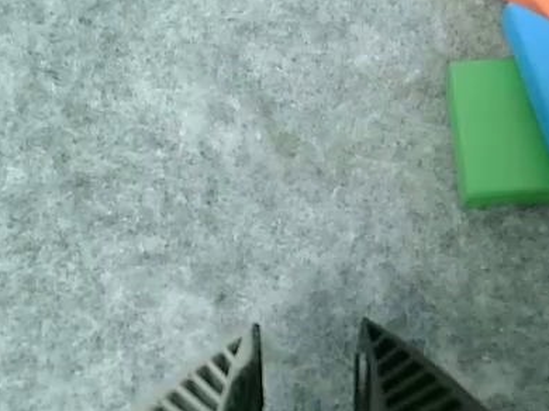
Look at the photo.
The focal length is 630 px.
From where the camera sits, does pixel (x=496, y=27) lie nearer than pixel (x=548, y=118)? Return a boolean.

false

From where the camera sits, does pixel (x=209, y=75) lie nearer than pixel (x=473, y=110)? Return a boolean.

false

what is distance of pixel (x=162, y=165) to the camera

around 16.2 cm

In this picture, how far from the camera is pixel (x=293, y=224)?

around 15.3 cm

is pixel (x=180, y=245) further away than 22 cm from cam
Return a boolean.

false

